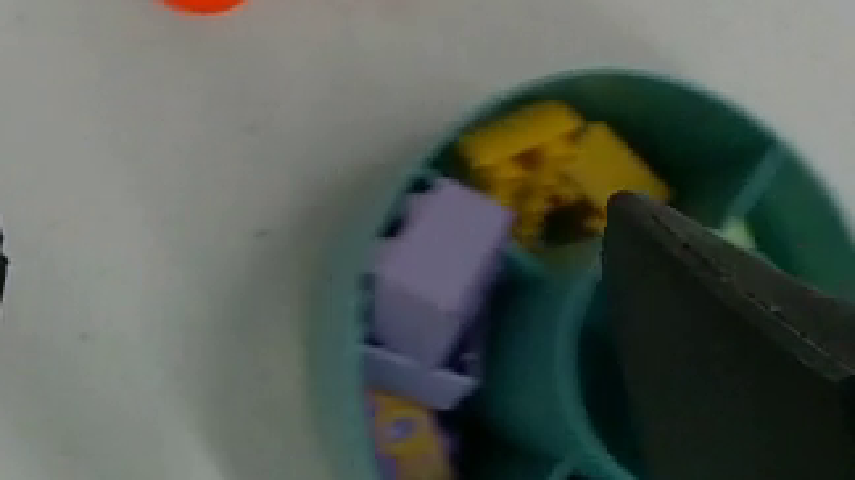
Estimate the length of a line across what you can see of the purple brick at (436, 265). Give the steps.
Real size ≈ 4.3 cm
Edges: (395, 349), (474, 191)
Size in pixels = √((474 − 395)² + (349 − 191)²) = 177 px
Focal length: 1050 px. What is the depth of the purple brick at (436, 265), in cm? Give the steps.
Distance = focal length × real size ÷ size in pixels = 1050 × 4.3 ÷ 177 = 25.5 cm
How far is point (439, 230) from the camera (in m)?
0.244
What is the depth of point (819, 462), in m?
0.083
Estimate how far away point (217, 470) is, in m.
0.321
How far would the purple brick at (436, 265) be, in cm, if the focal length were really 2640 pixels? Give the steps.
Distance = focal length × real size ÷ size in pixels = 2640 × 4.3 ÷ 177 = 64.1 cm
